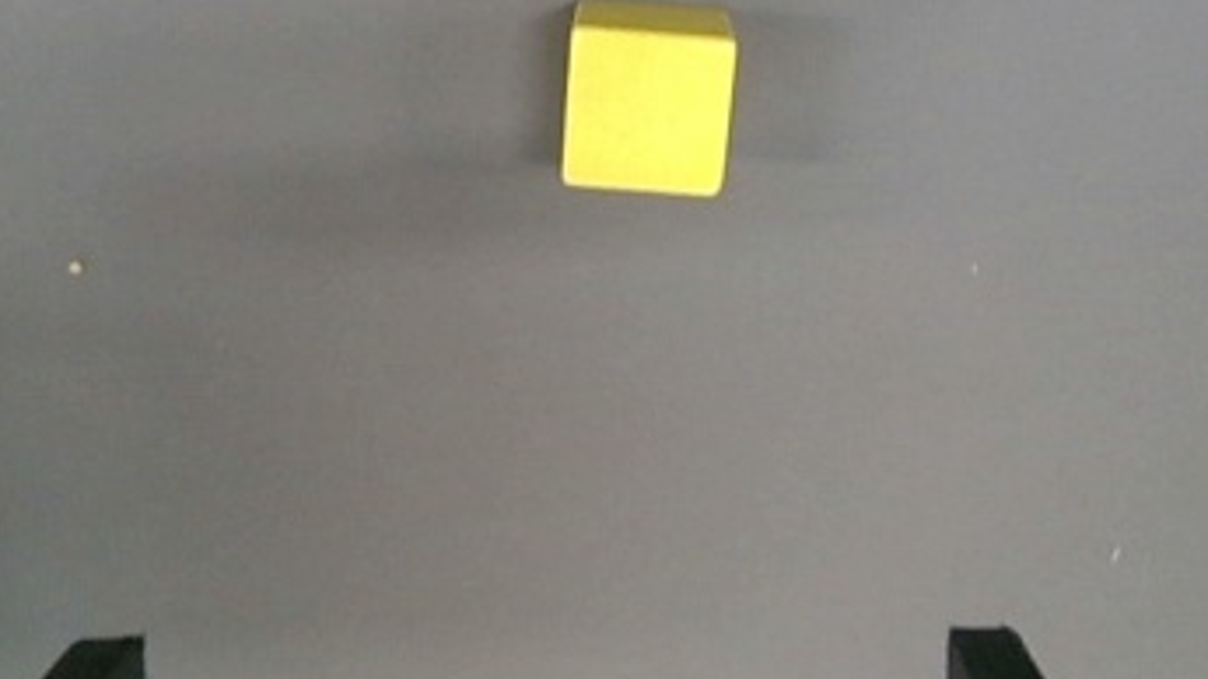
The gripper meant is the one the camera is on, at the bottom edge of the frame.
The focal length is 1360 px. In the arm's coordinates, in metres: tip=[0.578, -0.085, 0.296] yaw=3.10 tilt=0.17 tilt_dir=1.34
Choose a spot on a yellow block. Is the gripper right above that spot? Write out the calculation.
Yellow block: pixel (653, 99)
Where the gripper would land: (622, 119)
Offset right in the picture ≈ 0.010 m
Offset up in the picture ≈ 0.006 m
Picture right, in the arm's axes = (cos(yaw), sin(yaw)) = (cos(3.10), sin(3.10)) = (-0.999, 0.042)
Picture up, in the arm's axes = (-sin(yaw), cos(yaw)) = (-0.042, -0.999)
Move = offset right × picture right + offset up × picture up = 0.010 × (-0.999, 0.042) + 0.006 × (-0.042, -0.999) = (-0.010, -0.006) m
Goal = tip + move = (0.578, -0.085) + (-0.010, -0.006) = (0.568, -0.091) m
Length of the move = √((-0.010)² + (-0.006)²) = 0.012 m
Lined up (within 0.02 m)? 0.012 < 0.02, so yes
